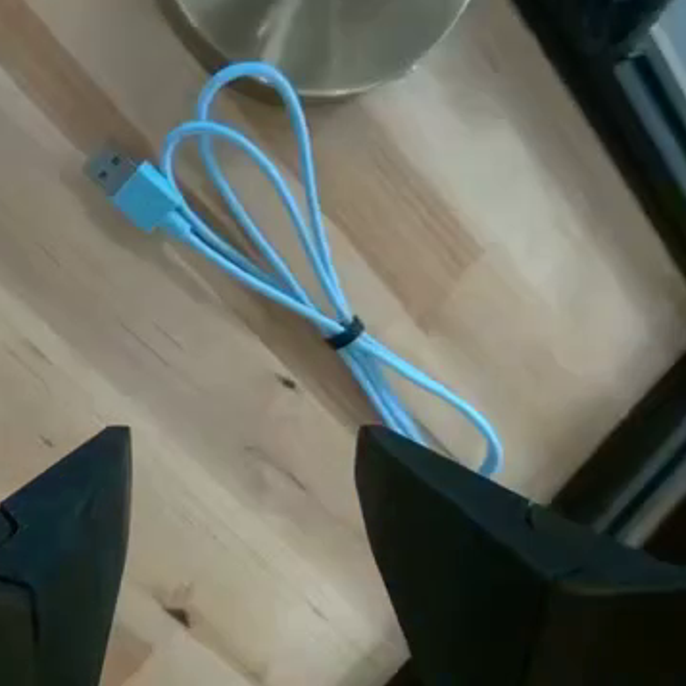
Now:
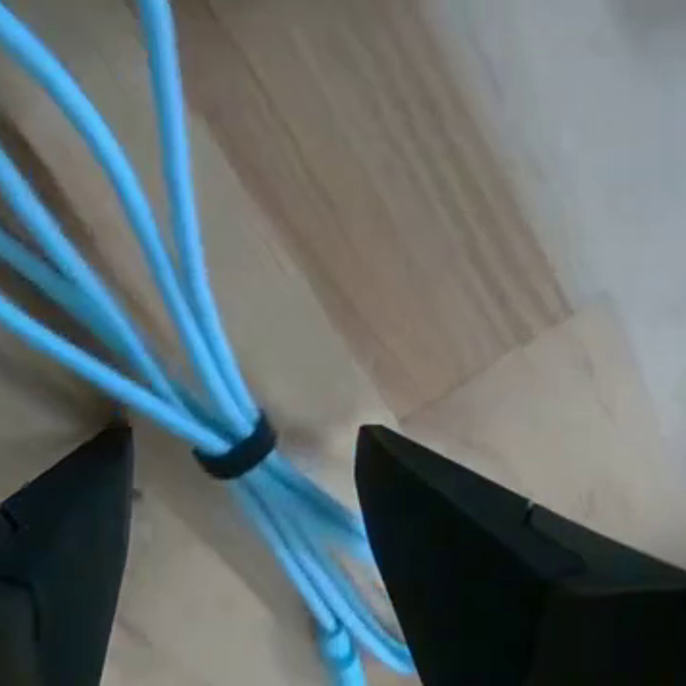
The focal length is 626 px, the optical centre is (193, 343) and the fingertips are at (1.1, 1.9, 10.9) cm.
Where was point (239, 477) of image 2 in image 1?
[344, 346]
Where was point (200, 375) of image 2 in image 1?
[326, 294]
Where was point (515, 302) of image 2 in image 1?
[455, 249]
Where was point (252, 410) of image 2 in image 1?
[352, 312]
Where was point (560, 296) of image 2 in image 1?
[475, 243]
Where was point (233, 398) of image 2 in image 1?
[342, 305]
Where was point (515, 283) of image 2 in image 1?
[452, 239]
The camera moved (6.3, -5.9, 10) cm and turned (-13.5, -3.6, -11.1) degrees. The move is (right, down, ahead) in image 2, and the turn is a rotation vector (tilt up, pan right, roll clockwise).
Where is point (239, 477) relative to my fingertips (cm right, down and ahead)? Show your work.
In image 1: (344, 346)
Lens distortion: small
Without the rotation = (344, 346) rotated by (13.5, 3.6, 11.1) degrees = (401, 230)
Shift in y = 230 - 477 = -247 px
Pixels from centre = 230 - 343 = -113 px
Depth = (focal length * move down - pixels from centre * move ahead) / shift = (626 * (-5.9) - (-113) * 10) / (-247) = (-3693.4 - (-1130)) / (-247) = -2563.4 / (-247) = 10.4 cm
Right of the camera = (x - centre x) * depth / focal length = (239 - 193) * 10.4 / 626 = 0.8 cm
Down from the camera = (y - centre y) * depth / focal length = (477 - 343) * 10.4 / 626 = 2.2 cm
Offset = (right, down, depth) - fingertips = (0.8, 2.2, 10.4) - (1.1, 1.9, 10.9) = (-0.3, 0.3, -0.5) cm
If I closed now, would that point be between the fingertips? yes
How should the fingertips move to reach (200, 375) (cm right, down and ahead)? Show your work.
In image 1: (326, 294)
Lens distortion: small
Without the rotation = (326, 294) rotated by (13.5, 3.6, 11.1) degrees = (397, 172)
Shift in y = 172 - 375 = -203 px
Pixels from centre = 172 - 343 = -171 px
Depth = (focal length * move down - pixels from centre * move ahead) / shift = (626 * (-5.9) - (-171) * 10) / (-203) = (-3693.4 - (-1710)) / (-203) = -1983.4 / (-203) = 9.8 cm
Right of the camera = (x - centre x) * depth / focal length = (200 - 193) * 9.8 / 626 = 0.1 cm
Down from the camera = (y - centre y) * depth / focal length = (375 - 343) * 9.8 / 626 = 0.5 cm
Offset = (right, down, depth) - fingertips = (0.1, 0.5, 9.8) - (1.1, 1.9, 10.9) = (-1.0, -1.4, -1.1) cm
If I closed now, would that point be between the fingertips? maybe
